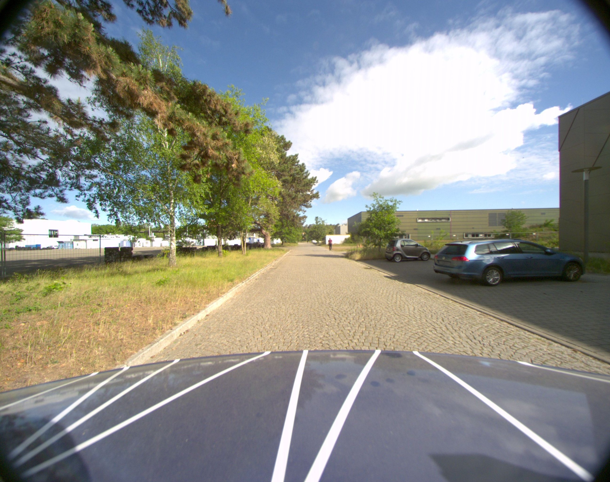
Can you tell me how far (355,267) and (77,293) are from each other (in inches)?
471

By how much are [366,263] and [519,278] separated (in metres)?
8.83

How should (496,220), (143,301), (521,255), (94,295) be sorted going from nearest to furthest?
(143,301) < (94,295) < (521,255) < (496,220)

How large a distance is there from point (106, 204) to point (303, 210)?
23.0 m

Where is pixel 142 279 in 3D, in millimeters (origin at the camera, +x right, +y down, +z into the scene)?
(-5616, 1248, 7330)

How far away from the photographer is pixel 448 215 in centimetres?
6937

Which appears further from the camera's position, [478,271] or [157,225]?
[157,225]

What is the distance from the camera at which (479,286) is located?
24.3 feet

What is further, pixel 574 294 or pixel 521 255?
pixel 521 255

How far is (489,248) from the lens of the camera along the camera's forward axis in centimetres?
700

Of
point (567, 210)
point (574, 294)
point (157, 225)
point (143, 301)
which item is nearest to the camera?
point (143, 301)

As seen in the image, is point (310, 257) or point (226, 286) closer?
point (226, 286)

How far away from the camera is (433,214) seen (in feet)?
228

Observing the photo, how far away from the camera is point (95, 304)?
190 inches

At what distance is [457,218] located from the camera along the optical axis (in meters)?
69.4

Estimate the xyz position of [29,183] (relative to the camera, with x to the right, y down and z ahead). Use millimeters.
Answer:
(-8802, -1889, 6804)

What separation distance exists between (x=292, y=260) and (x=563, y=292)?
582 inches

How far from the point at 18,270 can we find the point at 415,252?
2535 centimetres

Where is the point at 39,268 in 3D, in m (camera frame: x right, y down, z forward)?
(-17.57, 1.67, 14.11)

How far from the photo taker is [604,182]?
13371mm

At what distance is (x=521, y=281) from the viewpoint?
22.2ft

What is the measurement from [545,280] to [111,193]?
16.9 metres

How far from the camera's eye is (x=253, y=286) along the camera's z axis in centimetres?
838
